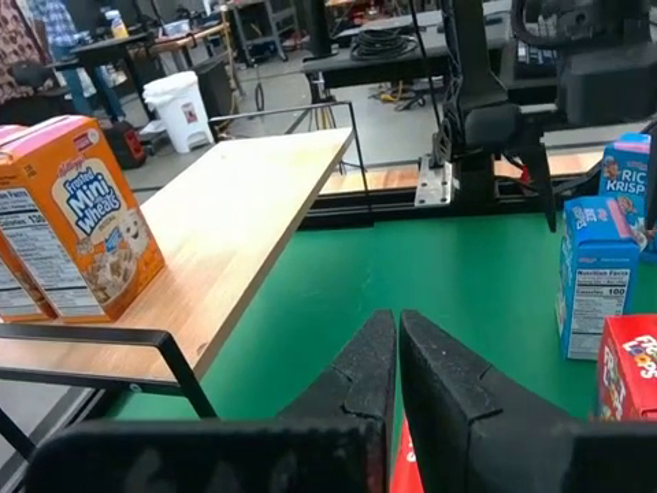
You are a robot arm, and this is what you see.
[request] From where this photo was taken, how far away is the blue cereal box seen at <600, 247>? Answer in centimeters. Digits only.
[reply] 31.9
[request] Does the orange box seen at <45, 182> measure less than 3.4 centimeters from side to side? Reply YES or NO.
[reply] NO
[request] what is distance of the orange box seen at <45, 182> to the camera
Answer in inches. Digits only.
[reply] 10.0
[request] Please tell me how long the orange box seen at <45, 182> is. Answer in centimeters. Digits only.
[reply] 12.5
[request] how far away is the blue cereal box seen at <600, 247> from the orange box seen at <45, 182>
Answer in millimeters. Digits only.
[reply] 364
